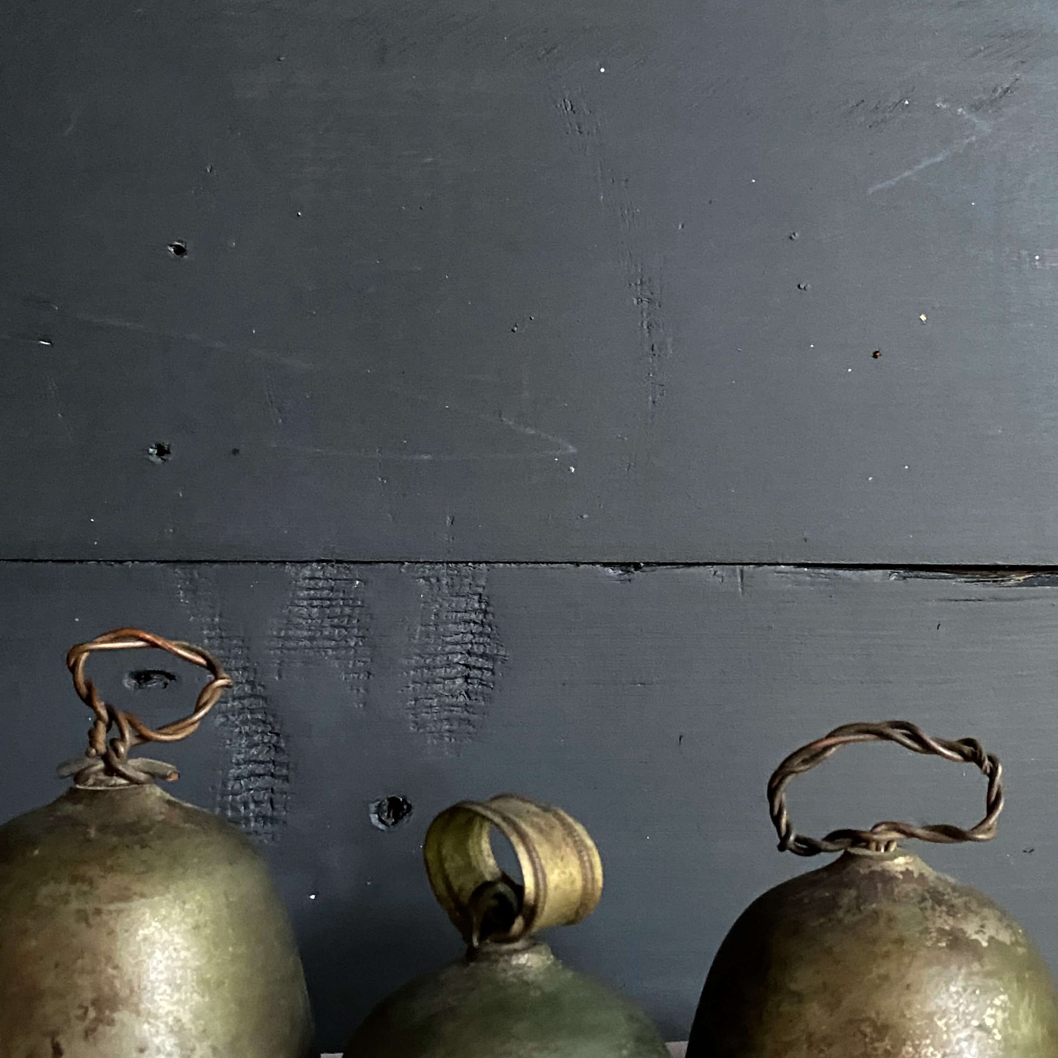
Prompt: Give me the range from the camera to the bell suspension loop seen at (x=885, y=828).
Response: The bell suspension loop seen at (x=885, y=828) sits about 42.7 centimetres away.

Prompt: Give me the range from the camera to the rolled brass collar.
Response: The rolled brass collar sits about 44.1 centimetres away.

Prompt: Give me the range from the camera to the point at (x=647, y=768).
Response: The point at (x=647, y=768) sits about 52.8 centimetres away.

